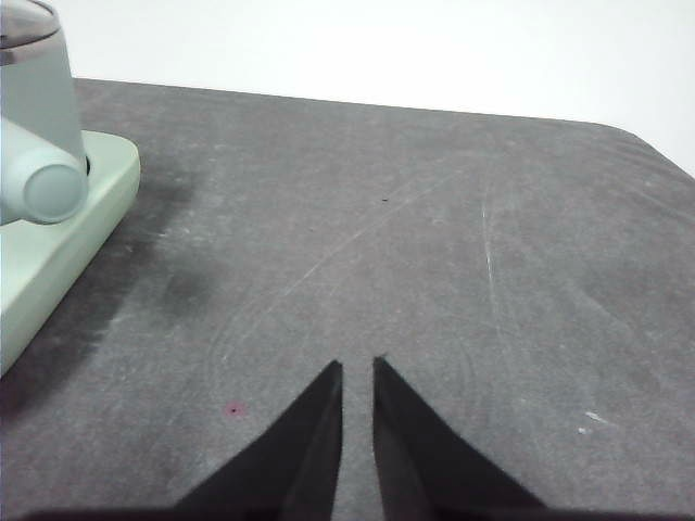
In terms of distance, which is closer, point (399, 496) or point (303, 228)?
point (399, 496)

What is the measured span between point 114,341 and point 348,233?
0.187 m

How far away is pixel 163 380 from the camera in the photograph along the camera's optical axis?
0.255m

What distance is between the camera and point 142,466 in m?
0.216

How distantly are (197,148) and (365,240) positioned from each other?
0.226m

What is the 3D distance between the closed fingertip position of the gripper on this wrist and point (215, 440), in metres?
0.137

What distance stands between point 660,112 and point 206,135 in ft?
1.988

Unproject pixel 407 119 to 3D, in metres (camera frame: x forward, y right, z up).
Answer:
(0.641, 0.067, 0.182)

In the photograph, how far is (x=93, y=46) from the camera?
0.634 metres

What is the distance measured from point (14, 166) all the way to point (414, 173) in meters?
0.375

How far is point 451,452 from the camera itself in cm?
7.9

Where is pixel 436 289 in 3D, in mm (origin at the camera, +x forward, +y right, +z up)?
(344, 56, -21)

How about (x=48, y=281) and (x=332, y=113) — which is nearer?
(x=48, y=281)

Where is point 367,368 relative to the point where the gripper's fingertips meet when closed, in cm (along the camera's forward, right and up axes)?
(15.3, 0.5, -3.2)

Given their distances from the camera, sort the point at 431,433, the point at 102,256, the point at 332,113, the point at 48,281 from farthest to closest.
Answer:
the point at 332,113, the point at 102,256, the point at 48,281, the point at 431,433

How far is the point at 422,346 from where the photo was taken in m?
0.295

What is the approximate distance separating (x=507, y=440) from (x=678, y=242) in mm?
301

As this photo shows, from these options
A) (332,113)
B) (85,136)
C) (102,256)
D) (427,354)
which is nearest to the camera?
(427,354)

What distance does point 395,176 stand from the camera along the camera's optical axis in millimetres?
493

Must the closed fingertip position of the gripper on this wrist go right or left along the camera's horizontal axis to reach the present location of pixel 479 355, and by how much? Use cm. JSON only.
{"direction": "right", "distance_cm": 7.3}

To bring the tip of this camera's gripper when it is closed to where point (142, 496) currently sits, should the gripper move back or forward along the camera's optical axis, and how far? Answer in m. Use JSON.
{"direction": "forward", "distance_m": 0.082}

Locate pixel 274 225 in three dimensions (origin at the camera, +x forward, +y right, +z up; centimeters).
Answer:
(39.2, -6.6, 2.7)

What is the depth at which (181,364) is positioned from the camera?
265 millimetres

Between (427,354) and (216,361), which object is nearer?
(216,361)

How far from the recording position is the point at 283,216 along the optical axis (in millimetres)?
405

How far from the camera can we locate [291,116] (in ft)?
1.995

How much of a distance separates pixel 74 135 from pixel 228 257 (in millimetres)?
120
